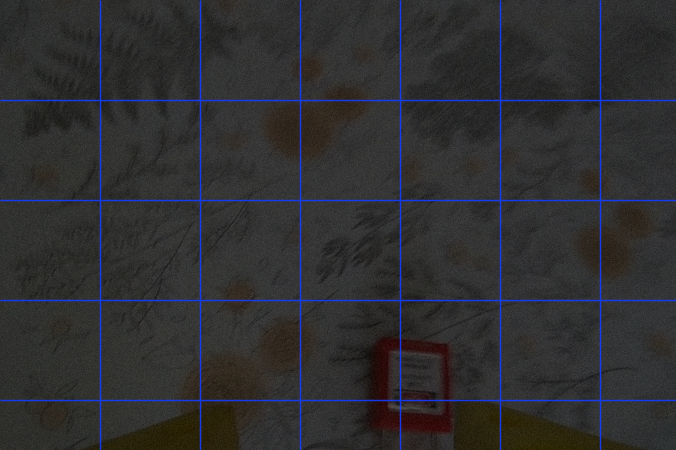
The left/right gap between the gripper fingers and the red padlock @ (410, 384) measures 1.4 inches to the right.
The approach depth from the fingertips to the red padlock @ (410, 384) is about 4.1 inches.
